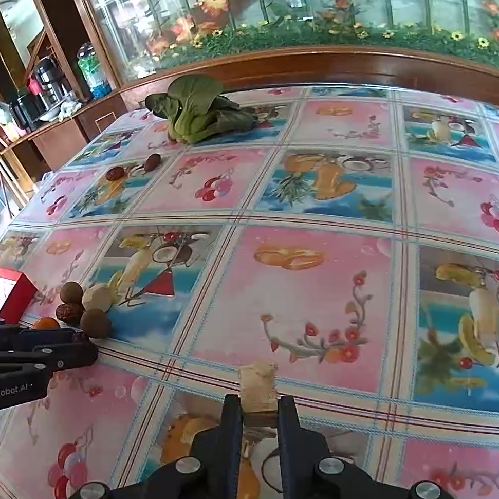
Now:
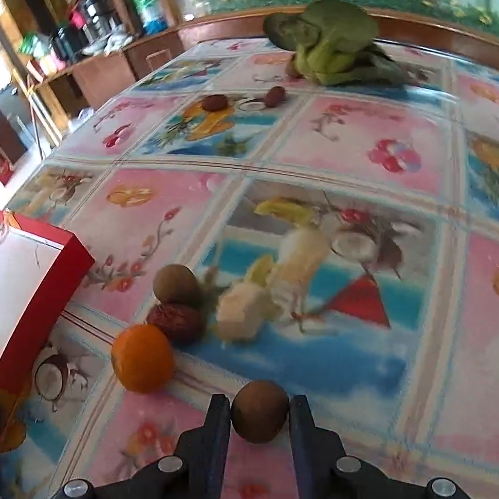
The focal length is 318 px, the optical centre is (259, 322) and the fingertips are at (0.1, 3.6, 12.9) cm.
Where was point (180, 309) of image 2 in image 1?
[69, 304]
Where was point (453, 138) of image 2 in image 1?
[269, 160]
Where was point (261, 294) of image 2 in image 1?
[104, 288]
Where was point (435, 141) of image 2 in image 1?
[252, 167]
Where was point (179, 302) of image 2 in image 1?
[71, 302]
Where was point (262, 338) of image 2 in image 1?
[109, 313]
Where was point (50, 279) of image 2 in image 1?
[9, 301]
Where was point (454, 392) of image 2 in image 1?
[209, 325]
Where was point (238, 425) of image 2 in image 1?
[70, 355]
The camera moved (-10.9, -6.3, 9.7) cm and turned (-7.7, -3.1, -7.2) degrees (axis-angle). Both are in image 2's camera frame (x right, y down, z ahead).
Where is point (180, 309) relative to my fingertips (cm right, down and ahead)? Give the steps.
Match in image 1: (69, 304)
Lens distortion: too large to triangulate
Depth ≈ 15.1 cm
Right of the camera = (x − centre x) × depth / focal length = (180 − 259) × 15.1 / 318 = -3.8 cm
Down from the camera = (y − centre y) × depth / focal length = (309 − 322) × 15.1 / 318 = -0.6 cm
From the fingertips = (right, down, depth) − fingertips = (-3.8, -0.6, 15.1) − (0.1, 3.6, 12.9) = (-3.9, -4.2, 2.2) cm
If I closed now, would that point be between the fingertips? no
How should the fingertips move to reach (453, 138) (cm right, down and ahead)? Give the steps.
Match in image 1: (269, 160)
Lens distortion: too large to triangulate
Depth ≈ 19.7 cm
Right of the camera ≈ 16.4 cm
Down from the camera ≈ -15.5 cm
From the fingertips = (right, down, depth) − fingertips = (16.4, -15.5, 19.7) − (0.1, 3.6, 12.9) = (16.3, -19.1, 6.8) cm
If I closed now, would that point be between the fingertips? no
